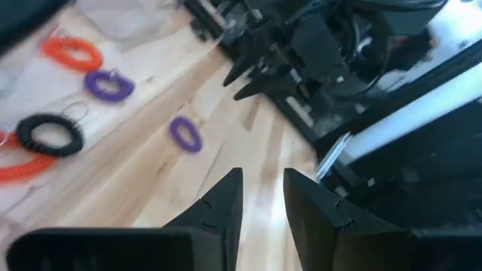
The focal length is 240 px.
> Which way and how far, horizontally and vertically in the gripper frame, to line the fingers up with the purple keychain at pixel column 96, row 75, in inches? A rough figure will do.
You'd move 7 inches left and 1 inch up.
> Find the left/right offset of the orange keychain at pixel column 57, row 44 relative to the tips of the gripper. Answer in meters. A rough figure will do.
About 0.21 meters left.
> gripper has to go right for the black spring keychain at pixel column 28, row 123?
Nope
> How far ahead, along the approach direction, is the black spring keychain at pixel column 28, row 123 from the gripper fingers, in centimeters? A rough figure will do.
Approximately 9 centimeters.
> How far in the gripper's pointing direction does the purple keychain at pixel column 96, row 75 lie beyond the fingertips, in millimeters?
Estimated 192 millimeters.
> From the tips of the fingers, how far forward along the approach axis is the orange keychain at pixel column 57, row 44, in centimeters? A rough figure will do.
19 centimeters from the fingertips.
